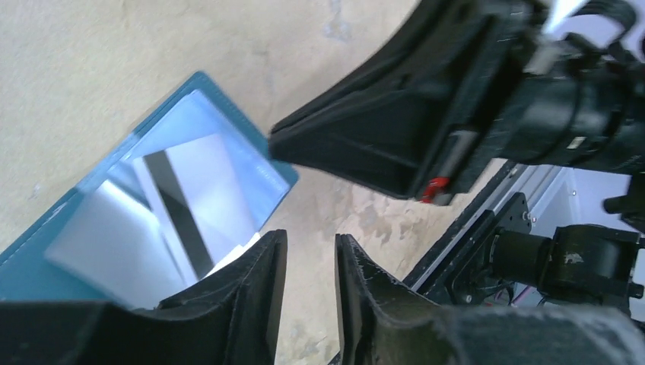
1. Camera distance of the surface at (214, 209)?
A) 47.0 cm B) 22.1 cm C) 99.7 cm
B)
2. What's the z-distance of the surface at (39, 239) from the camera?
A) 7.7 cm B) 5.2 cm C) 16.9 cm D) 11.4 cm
C)
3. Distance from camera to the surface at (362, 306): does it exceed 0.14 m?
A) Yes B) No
B)
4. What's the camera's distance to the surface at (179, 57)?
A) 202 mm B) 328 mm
A)
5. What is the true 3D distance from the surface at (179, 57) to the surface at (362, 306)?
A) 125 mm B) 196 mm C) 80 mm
B)
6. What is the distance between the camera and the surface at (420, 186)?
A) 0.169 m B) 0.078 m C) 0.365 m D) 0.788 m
A)
